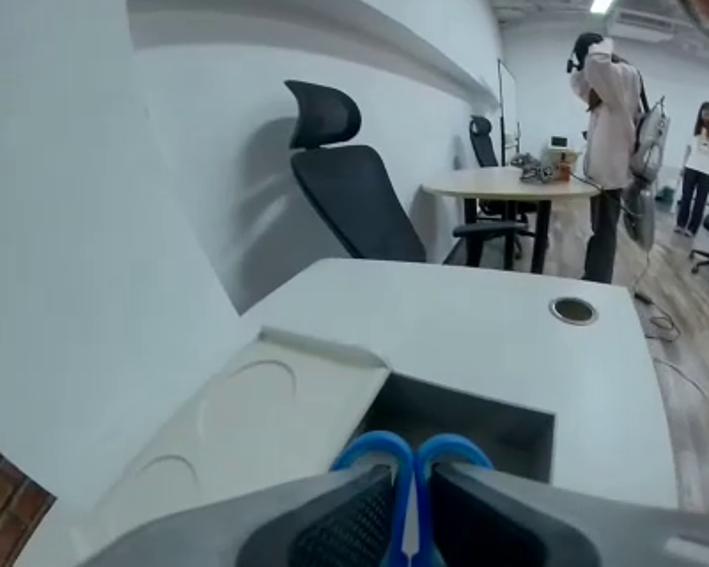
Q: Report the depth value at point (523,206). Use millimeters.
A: 1849
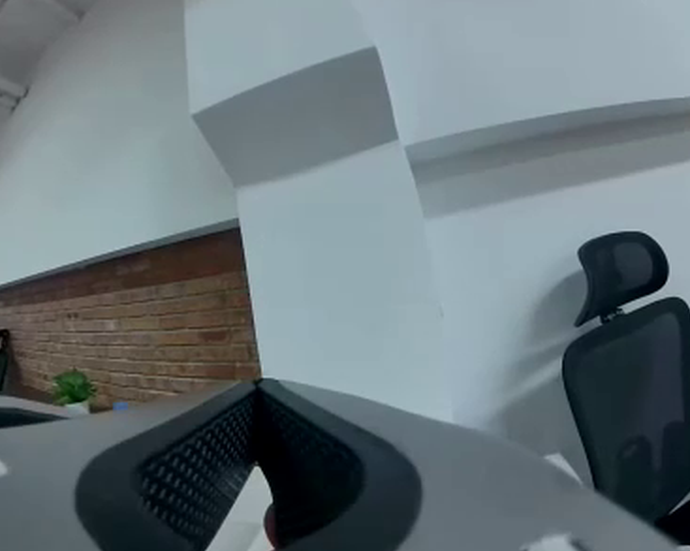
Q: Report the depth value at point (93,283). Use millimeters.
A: 932
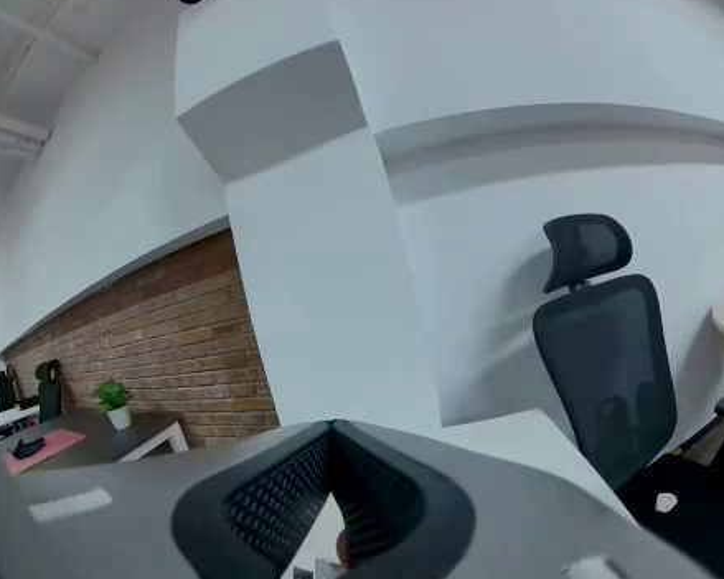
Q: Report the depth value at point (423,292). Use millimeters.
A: 717
